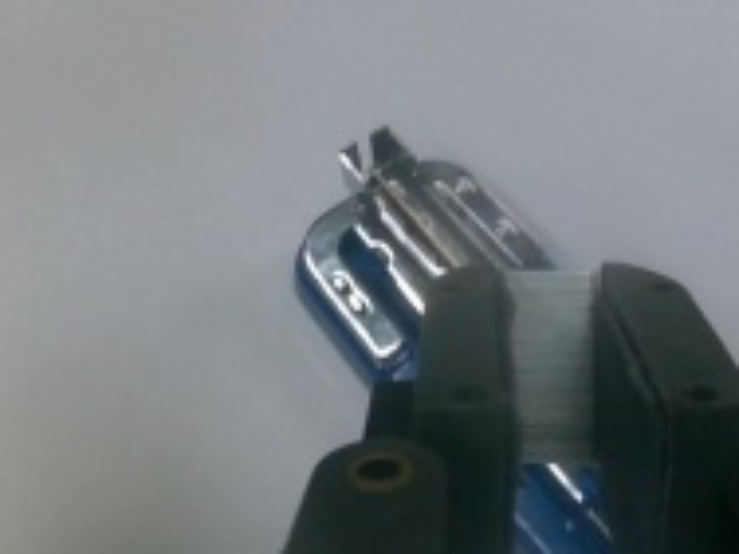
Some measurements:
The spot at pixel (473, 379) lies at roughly 0.08 m from the camera.
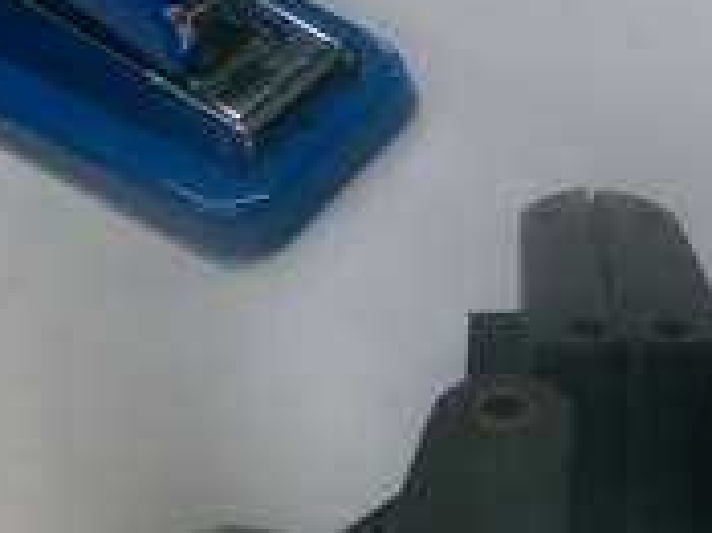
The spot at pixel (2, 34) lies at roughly 0.17 m from the camera.
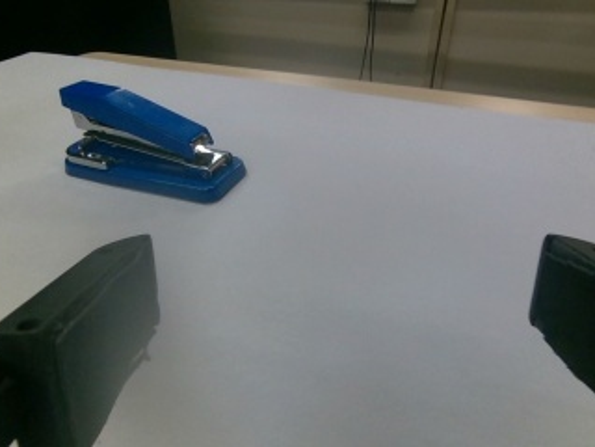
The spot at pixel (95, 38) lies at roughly 1.07 m from the camera.
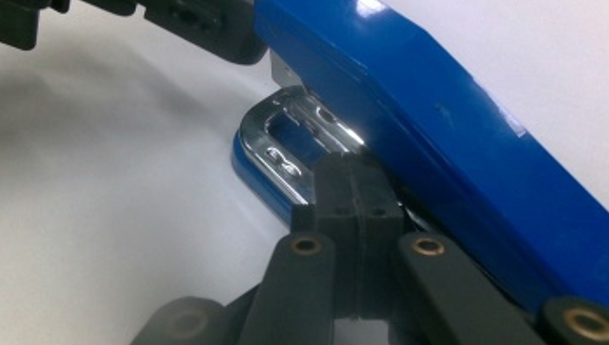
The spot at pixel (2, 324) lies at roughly 0.11 m from the camera.
